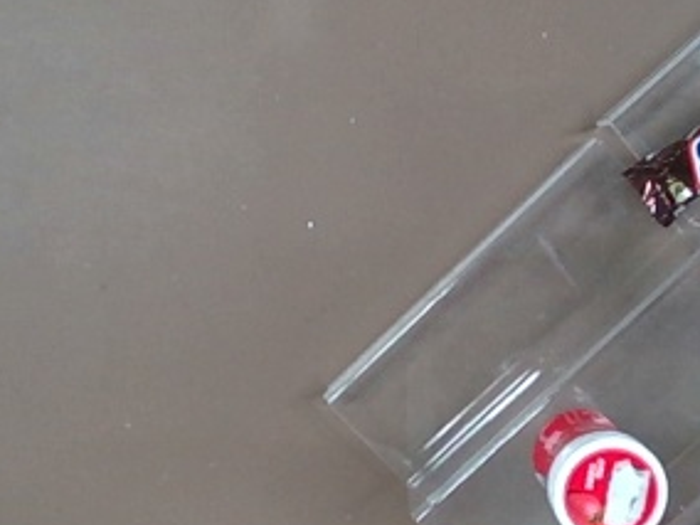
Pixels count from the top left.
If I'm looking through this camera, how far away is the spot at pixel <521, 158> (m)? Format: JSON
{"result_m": 0.595}

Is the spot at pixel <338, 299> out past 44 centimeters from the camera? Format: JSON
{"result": true}

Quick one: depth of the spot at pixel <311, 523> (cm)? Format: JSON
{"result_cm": 61.4}

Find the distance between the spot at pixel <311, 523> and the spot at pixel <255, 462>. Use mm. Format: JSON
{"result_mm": 53}

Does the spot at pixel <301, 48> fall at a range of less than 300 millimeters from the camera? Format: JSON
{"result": false}

